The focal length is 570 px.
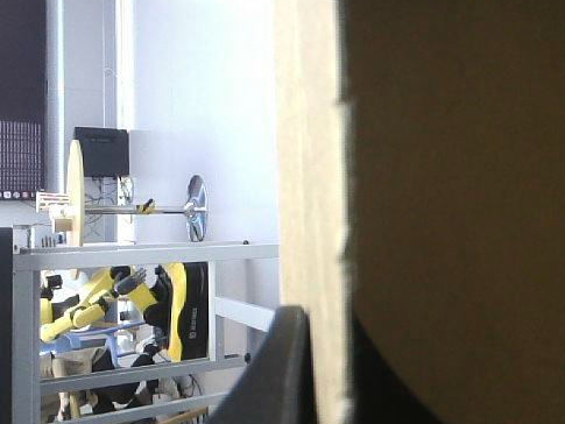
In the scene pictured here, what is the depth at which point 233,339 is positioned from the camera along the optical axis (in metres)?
2.922

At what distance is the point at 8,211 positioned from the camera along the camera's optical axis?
432.1cm

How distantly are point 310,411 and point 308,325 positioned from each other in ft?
0.054

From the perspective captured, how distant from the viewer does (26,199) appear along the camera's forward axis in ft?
14.318

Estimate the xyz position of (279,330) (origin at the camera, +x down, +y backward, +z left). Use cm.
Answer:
(2.1, -10.4, 0.1)

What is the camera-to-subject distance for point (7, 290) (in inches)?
56.19

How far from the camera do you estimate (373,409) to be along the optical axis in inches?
3.10

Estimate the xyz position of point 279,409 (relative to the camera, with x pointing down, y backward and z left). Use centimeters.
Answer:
(2.7, -8.0, 0.0)

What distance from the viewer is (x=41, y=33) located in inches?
173.65

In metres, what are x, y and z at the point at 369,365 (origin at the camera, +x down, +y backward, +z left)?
(0.024, -0.091, -0.014)

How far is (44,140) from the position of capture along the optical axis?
173.98 inches

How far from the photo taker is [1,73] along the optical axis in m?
4.303

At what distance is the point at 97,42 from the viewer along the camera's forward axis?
456.5 cm
